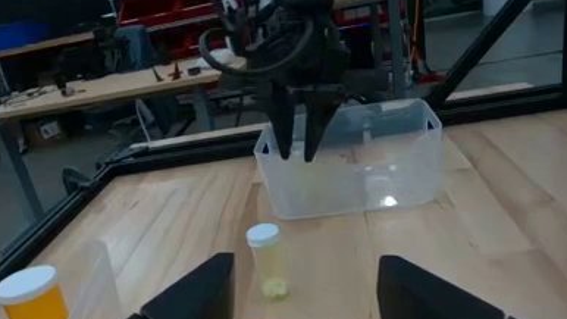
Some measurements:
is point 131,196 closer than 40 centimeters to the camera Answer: no
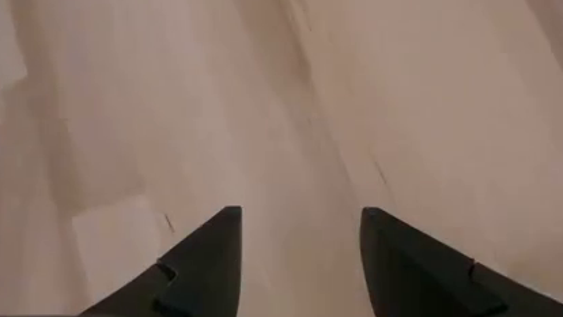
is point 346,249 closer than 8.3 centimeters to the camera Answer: no
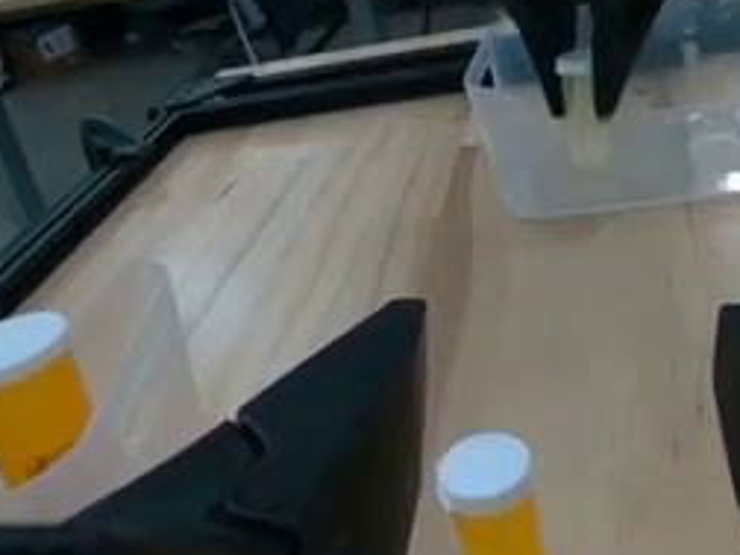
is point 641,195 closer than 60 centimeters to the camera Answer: yes
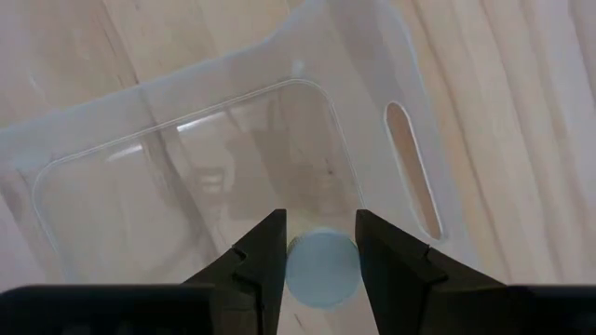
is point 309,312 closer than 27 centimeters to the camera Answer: yes
